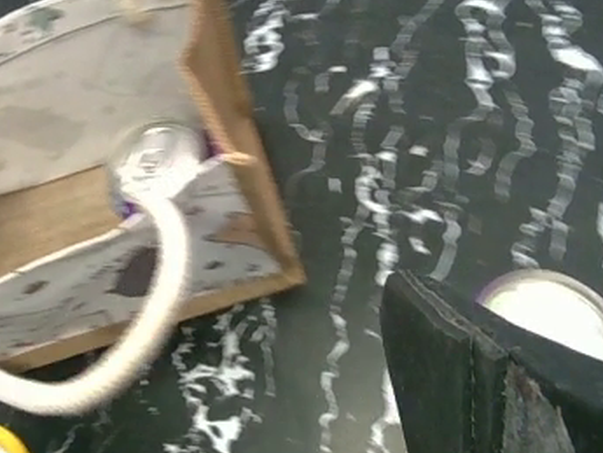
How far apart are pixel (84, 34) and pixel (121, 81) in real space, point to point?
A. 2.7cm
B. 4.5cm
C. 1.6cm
B
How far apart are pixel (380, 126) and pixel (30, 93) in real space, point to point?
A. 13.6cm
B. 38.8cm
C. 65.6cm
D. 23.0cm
D
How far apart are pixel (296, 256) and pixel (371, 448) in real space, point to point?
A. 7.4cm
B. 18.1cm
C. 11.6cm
C
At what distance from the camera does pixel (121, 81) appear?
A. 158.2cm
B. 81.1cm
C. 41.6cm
C
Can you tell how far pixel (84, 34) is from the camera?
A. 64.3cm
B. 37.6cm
B
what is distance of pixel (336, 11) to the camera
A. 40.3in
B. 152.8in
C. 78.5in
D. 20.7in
D
